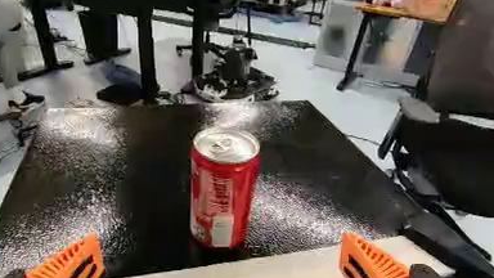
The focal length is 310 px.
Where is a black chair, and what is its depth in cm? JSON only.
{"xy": [481, 66], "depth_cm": 119.1}
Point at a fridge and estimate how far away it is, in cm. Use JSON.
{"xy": [94, 185], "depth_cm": 35.0}
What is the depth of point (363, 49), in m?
3.151
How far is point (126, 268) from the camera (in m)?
0.268
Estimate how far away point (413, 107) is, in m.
1.103
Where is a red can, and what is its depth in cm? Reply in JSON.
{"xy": [227, 193], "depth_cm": 25.3}
